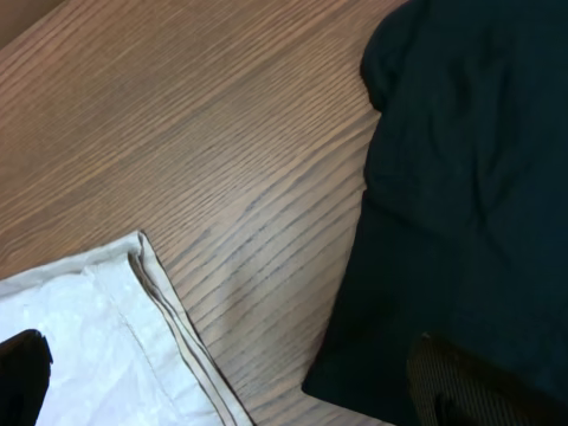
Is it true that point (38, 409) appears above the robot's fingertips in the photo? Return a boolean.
false
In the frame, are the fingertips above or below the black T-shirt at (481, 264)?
below
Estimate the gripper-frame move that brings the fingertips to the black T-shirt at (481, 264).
171 millimeters to the right; 70 millimeters down; 151 millimeters forward
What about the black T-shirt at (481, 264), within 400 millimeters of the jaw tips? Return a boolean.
true
